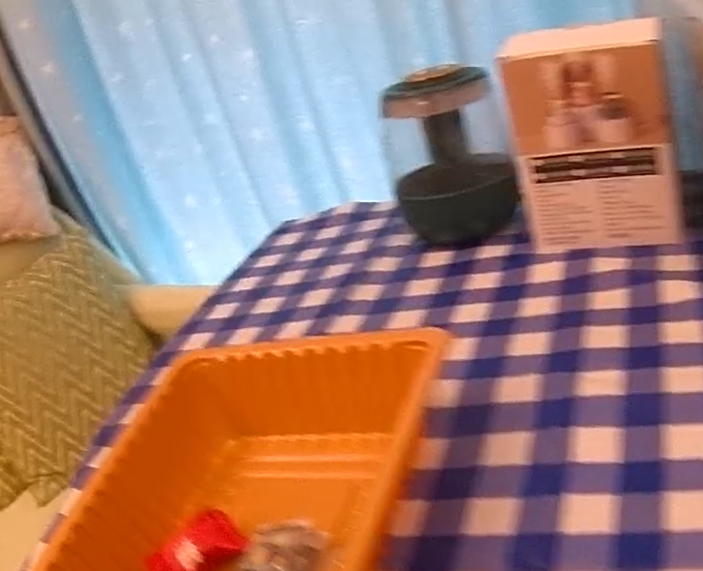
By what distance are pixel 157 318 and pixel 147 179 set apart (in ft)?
0.902

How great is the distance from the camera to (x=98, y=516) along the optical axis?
423 millimetres

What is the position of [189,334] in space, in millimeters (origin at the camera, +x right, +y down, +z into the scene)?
(-167, 45, 732)

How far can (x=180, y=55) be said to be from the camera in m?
1.241

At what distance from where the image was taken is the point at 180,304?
1.359 meters

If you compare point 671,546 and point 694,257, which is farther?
point 694,257

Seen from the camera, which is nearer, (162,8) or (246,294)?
(246,294)

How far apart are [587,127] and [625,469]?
12.18 inches

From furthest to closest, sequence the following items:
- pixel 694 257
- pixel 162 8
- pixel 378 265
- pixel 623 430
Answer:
pixel 162 8
pixel 378 265
pixel 694 257
pixel 623 430

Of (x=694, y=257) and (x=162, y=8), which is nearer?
(x=694, y=257)

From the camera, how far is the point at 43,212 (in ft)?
4.645

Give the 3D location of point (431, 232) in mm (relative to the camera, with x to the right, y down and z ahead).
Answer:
(77, -52, 710)

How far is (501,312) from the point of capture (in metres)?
0.573

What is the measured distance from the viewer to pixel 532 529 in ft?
1.202

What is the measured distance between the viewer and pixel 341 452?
48.0 cm

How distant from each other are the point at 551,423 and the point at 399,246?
0.355m

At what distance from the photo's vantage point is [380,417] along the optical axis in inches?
18.86

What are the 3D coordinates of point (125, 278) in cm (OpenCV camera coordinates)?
(-49.0, -3.0, 151.8)

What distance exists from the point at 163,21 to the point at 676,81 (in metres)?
0.923

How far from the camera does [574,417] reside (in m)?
0.432

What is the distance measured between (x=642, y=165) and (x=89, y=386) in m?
1.049

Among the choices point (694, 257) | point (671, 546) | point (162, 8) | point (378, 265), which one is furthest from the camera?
point (162, 8)

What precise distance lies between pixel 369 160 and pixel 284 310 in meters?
0.488
